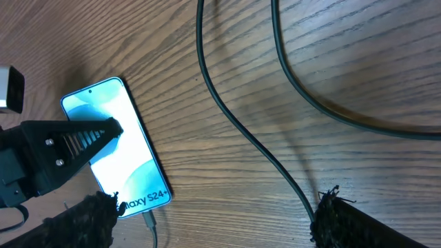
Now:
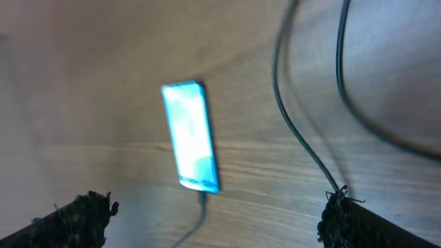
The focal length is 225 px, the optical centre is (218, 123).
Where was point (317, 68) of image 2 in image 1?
[255, 42]
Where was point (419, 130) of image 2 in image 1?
[377, 102]
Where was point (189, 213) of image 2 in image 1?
[146, 231]
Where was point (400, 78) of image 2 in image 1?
[349, 42]
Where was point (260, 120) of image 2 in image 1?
[202, 114]
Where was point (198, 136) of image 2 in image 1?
[137, 143]
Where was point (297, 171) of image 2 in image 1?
[252, 168]
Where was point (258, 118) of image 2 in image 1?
[199, 111]
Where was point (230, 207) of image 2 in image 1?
[187, 218]
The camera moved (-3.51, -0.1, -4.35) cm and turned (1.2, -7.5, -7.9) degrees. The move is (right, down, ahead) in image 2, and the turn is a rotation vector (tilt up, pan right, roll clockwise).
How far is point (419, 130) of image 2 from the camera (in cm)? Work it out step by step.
In image 1: (377, 102)
Lens distortion: small
Without the rotation = (377, 102) rotated by (-1.2, 7.5, 7.9) degrees = (427, 131)
Shift in x = 427 - 419 = 8 px, too small to triangulate
Depth ≈ 17.8 cm
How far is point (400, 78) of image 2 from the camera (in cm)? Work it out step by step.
In image 1: (349, 42)
Lens distortion: small
Without the rotation = (349, 42) rotated by (-1.2, 7.5, 7.9) degrees = (402, 62)
Shift in y = 62 - 78 = -16 px
Pixels from centre = 62 - 123 = -61 px
Depth = (focal length * move down - pixels from centre * move ahead) / shift = (225 * (-0.1) - (-61) * (-4.35)) / (-16) = (-22.5 - 265.35) / (-16) = -287.85 / (-16) = 18.0 cm
